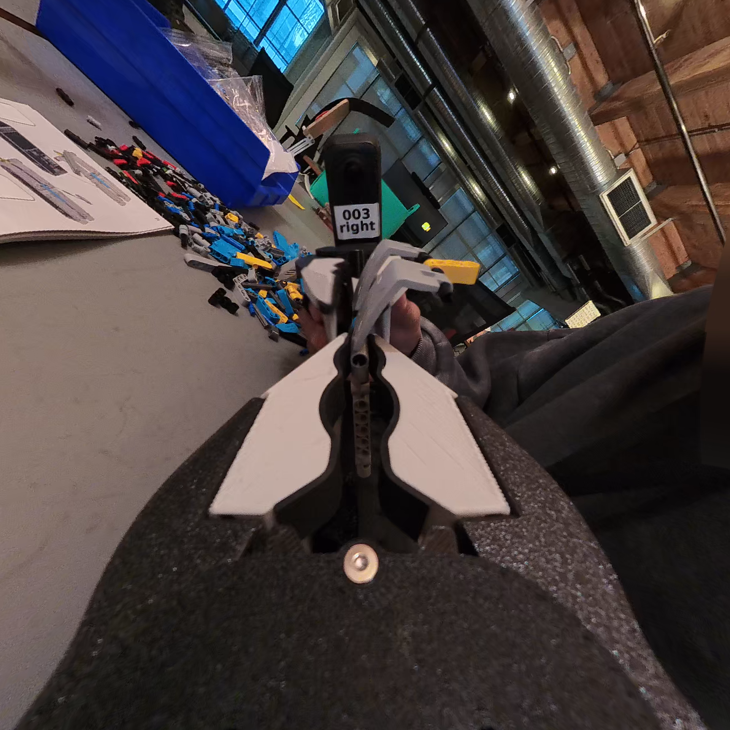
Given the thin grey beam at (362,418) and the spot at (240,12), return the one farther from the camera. The spot at (240,12).
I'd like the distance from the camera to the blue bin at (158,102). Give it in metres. About 0.383 metres.
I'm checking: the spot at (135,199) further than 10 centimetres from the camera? Yes.
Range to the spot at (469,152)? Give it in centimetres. About 496.9 centimetres.
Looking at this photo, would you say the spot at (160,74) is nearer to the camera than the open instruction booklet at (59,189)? No.
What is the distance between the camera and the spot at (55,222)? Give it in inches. About 7.1 inches.
